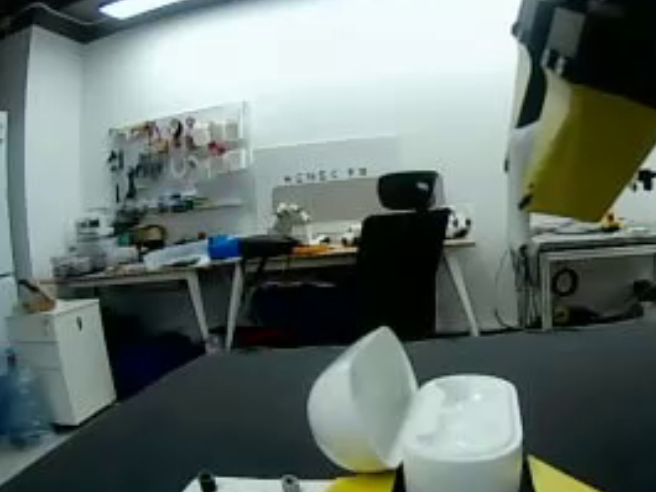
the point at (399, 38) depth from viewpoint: 306.1 centimetres.
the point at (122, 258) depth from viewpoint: 312.7 centimetres.
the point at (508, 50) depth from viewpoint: 288.3 centimetres.
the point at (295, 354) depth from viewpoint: 68.3 centimetres.
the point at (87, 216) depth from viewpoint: 361.8 centimetres.
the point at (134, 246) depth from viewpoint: 334.8 centimetres.
